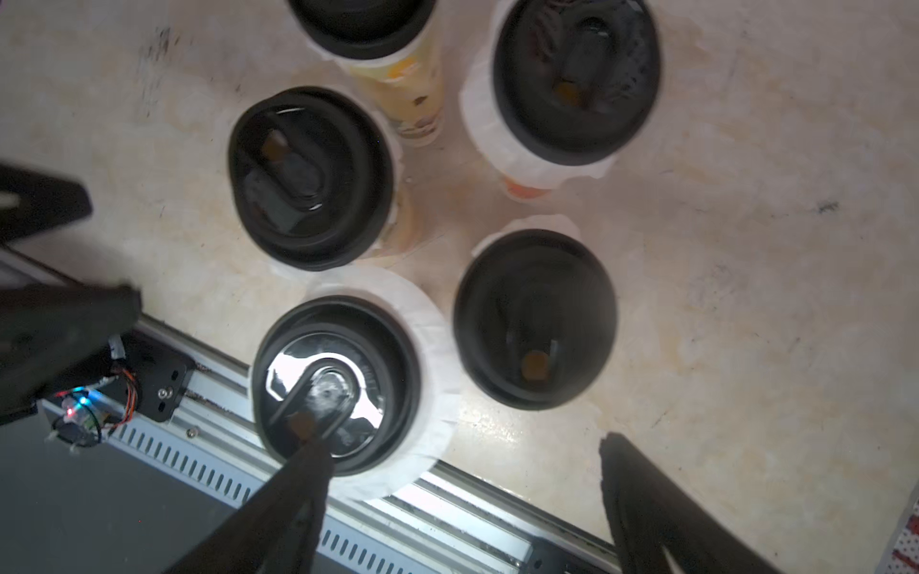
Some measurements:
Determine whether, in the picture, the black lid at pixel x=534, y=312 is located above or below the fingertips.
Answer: above
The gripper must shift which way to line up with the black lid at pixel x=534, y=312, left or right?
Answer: right
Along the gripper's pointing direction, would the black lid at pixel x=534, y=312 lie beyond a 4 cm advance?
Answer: yes
